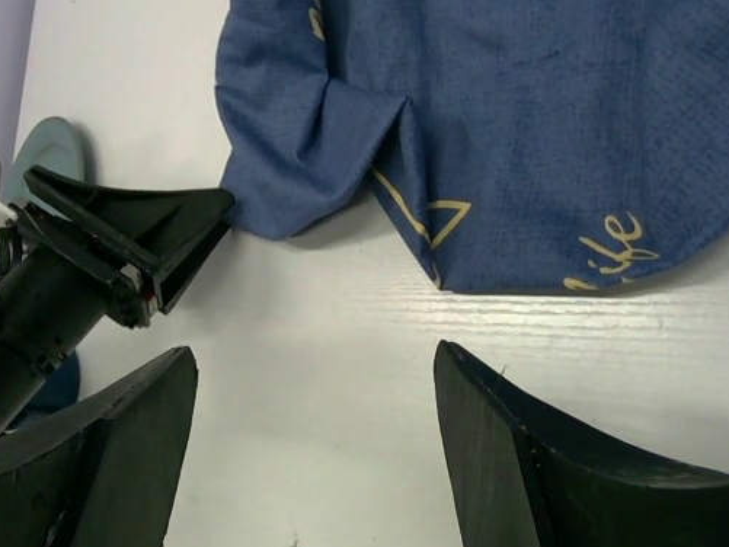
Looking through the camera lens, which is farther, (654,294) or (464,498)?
(654,294)

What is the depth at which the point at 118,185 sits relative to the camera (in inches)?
20.58

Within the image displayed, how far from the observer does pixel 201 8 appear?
46.9 centimetres

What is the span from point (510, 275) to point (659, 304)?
2.44 inches

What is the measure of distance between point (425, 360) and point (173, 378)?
181 mm

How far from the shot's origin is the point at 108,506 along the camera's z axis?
89 millimetres

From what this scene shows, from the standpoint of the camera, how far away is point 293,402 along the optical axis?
0.343m

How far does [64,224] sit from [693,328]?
0.319 metres

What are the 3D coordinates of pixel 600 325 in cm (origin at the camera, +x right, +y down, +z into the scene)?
(9.6, 2.1, 23.8)

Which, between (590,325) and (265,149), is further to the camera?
(265,149)

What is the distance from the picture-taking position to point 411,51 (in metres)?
0.308

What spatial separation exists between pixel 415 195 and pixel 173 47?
1.036 ft

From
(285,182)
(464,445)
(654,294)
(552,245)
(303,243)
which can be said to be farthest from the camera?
(303,243)

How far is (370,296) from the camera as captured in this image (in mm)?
315

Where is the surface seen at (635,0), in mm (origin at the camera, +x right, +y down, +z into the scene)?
(113, -114, 245)

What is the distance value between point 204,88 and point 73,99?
0.264 metres

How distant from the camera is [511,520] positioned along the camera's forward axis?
87 mm

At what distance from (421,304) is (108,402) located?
208mm

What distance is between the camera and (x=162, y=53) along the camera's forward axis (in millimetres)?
501

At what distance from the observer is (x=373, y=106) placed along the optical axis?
1.013 ft

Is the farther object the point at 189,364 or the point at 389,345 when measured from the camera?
the point at 389,345

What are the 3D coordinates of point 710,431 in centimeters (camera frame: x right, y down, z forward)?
(12.4, 5.7, 21.0)

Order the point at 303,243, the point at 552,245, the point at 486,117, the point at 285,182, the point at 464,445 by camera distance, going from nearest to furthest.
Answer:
the point at 464,445 < the point at 552,245 < the point at 486,117 < the point at 285,182 < the point at 303,243
